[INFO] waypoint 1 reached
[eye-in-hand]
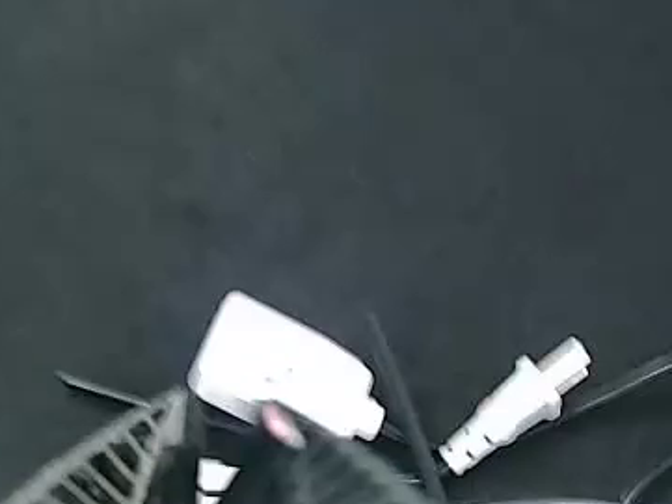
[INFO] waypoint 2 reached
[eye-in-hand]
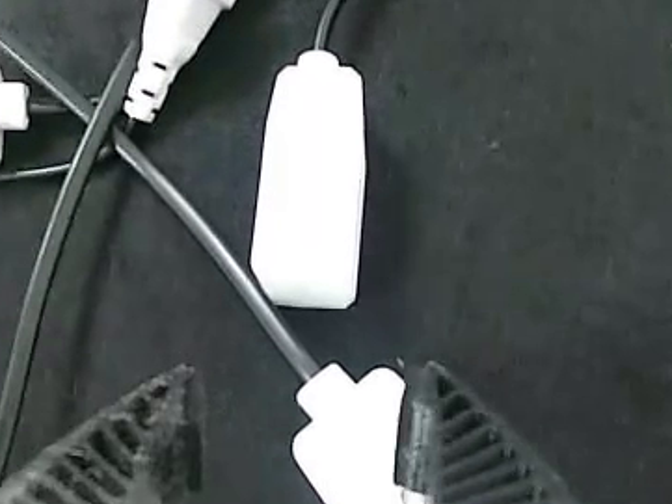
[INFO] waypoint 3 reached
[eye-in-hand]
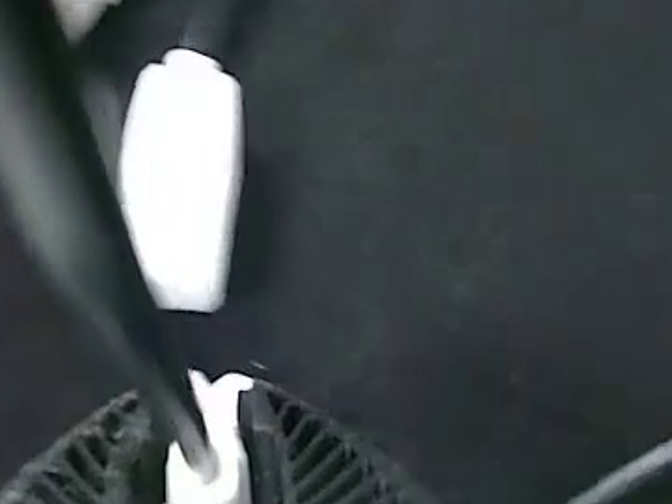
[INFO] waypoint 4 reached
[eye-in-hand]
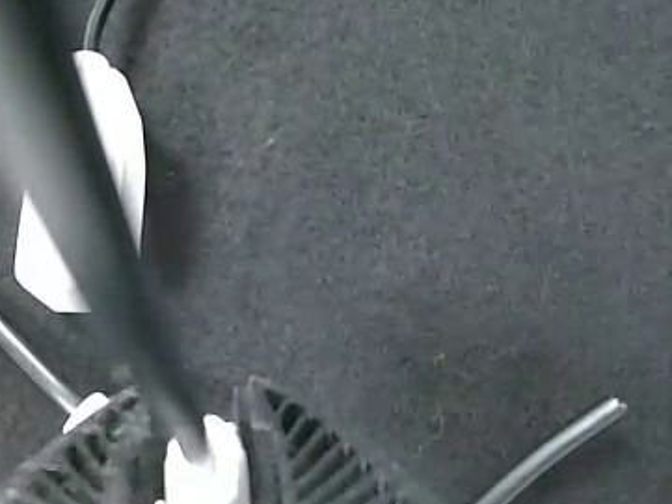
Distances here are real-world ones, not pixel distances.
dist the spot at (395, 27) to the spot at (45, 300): 0.10 m
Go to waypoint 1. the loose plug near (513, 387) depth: 0.26 m
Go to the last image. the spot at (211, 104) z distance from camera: 0.20 m
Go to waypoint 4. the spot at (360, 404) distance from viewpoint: 0.19 m
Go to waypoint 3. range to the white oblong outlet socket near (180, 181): 0.17 m
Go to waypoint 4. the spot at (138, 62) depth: 0.20 m
